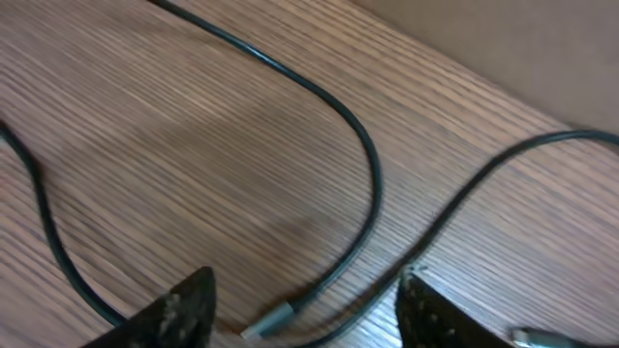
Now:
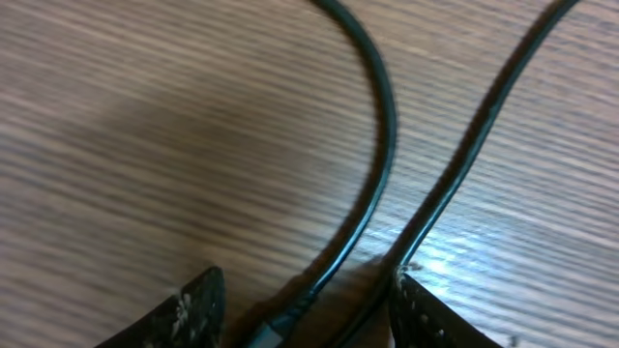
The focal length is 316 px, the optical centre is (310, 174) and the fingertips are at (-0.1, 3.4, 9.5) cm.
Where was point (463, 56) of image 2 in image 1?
[427, 173]
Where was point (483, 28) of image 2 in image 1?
[443, 159]
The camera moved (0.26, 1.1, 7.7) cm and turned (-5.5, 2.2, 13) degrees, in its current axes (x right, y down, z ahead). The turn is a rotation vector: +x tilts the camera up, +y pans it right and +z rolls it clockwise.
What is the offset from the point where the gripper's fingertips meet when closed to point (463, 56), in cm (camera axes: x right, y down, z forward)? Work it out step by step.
Match in image 1: (427, 173)
Lens distortion: small
Without the rotation = (427, 173) rotated by (5.5, -2.2, -13) degrees = (408, 118)
Disparity in y = 118 - 56 = 62 px
Pixels from centre = 118 - 174 = -56 px
Depth = (focal length * move down - pixels from centre * move ahead) / disparity = (316 * 1.1 - (-56) * 7.7) / 62 = (347.6 - (-431.2)) / 62 = 778.8 / 62 = 12.6 cm
Right of the camera = (x - centre x) * depth / focal length = (463 - 310) * 12.6 / 316 = 6.1 cm
Down from the camera = (y - centre y) * depth / focal length = (56 - 174) * 12.6 / 316 = -4.7 cm
From the fingertips = (right, down, depth) - fingertips = (6.1, -4.7, 12.6) - (-0.1, 3.4, 9.5) = (6.2, -8.1, 3.1) cm
Would closing now pinch that exact spot? no
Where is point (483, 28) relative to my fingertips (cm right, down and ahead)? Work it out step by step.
Match in image 1: (443, 159)
Lens distortion: small
Without the rotation = (443, 159) rotated by (5.5, -2.2, -13) degrees = (421, 101)
Disparity in y = 101 - 28 = 73 px
Pixels from centre = 101 - 174 = -73 px
Depth = (focal length * move down - pixels from centre * move ahead) / disparity = (316 * 1.1 - (-73) * 7.7) / 73 = (347.6 - (-562.1)) / 73 = 909.7 / 73 = 12.5 cm
Right of the camera = (x - centre x) * depth / focal length = (483 - 310) * 12.5 / 316 = 6.8 cm
Down from the camera = (y - centre y) * depth / focal length = (28 - 174) * 12.5 / 316 = -5.8 cm
From the fingertips = (right, down, depth) - fingertips = (6.8, -5.8, 12.5) - (-0.1, 3.4, 9.5) = (6.9, -9.2, 3.0) cm
Would closing now pinch that exact spot? no
